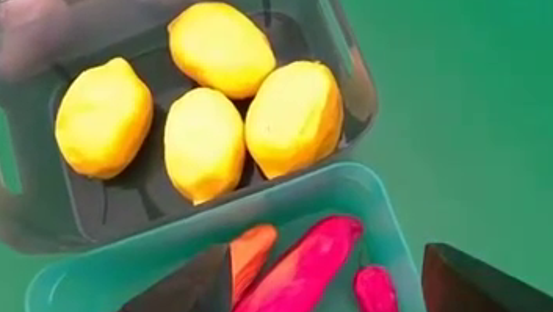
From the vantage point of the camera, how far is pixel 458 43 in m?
0.359

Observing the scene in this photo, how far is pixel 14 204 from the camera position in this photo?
0.900ft

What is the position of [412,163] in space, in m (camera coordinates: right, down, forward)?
(0.090, 0.006, 0.337)

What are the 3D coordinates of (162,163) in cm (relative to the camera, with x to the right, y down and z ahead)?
(-7.6, 0.6, 34.1)

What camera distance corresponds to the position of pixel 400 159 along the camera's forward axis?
338mm

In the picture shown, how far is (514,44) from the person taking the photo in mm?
355

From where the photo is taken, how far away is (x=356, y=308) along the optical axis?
1.003ft

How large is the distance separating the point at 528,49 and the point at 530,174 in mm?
89

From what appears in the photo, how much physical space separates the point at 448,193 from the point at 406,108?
0.064 metres

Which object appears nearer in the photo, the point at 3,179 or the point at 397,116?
the point at 3,179

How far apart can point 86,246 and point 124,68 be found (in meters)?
0.117

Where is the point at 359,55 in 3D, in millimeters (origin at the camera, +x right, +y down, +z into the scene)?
(42, -51, 264)

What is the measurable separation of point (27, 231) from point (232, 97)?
0.141m

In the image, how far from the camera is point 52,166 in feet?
1.104

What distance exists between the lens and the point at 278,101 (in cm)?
29.5

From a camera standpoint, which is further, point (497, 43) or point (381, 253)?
point (497, 43)

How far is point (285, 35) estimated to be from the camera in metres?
0.357

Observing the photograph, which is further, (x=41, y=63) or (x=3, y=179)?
(x=41, y=63)

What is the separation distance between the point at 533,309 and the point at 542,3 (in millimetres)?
351

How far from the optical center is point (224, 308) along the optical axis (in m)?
0.073

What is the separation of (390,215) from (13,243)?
0.189m
